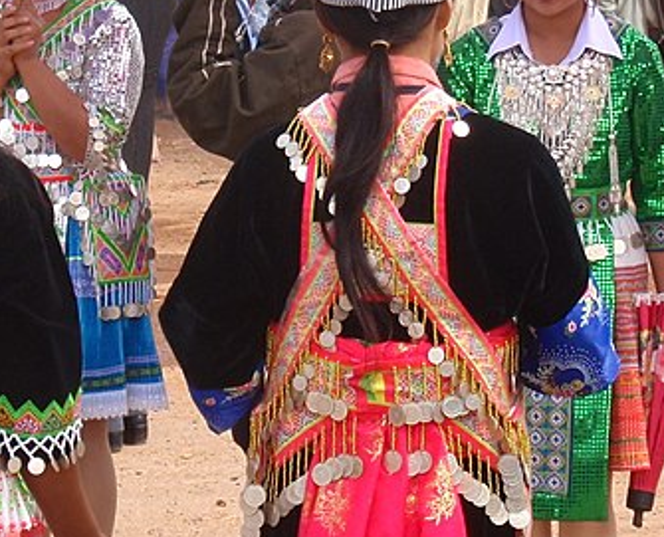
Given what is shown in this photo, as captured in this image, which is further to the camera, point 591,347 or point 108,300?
point 108,300

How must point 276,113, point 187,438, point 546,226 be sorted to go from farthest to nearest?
point 187,438 > point 276,113 > point 546,226

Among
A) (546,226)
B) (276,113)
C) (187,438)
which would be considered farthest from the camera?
(187,438)

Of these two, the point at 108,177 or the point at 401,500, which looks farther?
the point at 108,177

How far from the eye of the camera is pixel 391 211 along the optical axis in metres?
3.37

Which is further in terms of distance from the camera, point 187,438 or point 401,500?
point 187,438

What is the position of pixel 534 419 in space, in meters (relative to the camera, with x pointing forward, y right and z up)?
(4.70, 0.44, -0.33)

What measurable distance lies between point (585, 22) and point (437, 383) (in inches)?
58.1

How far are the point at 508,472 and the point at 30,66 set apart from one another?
67.0 inches

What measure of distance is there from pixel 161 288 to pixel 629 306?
19.6 feet

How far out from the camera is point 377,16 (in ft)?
11.3

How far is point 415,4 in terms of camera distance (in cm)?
343

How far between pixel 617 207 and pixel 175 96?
1.01m

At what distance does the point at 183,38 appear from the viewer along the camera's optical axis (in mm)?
4780

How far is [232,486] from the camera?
7145mm

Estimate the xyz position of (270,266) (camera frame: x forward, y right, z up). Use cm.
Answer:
(349, -10, 0)

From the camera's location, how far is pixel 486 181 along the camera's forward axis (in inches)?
133

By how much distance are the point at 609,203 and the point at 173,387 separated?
13.7 feet

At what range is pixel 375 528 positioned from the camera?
345cm

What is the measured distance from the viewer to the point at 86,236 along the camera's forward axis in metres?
4.97

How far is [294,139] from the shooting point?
3.48 meters

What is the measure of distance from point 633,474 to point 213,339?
1.52 metres

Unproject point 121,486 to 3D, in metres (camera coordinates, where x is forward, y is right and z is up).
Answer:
(7.16, -0.71, -0.73)
